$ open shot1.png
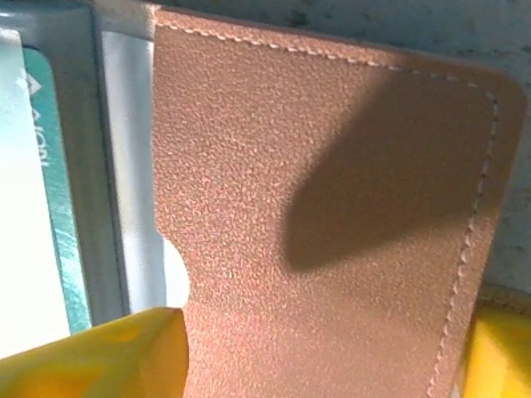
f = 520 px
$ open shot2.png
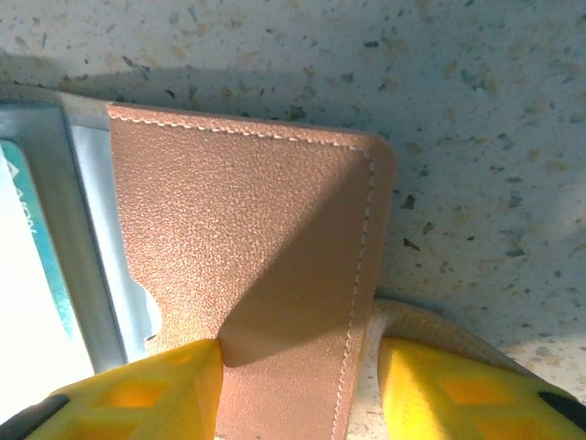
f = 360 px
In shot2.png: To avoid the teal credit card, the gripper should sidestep right.
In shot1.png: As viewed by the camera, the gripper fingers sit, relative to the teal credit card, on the right.
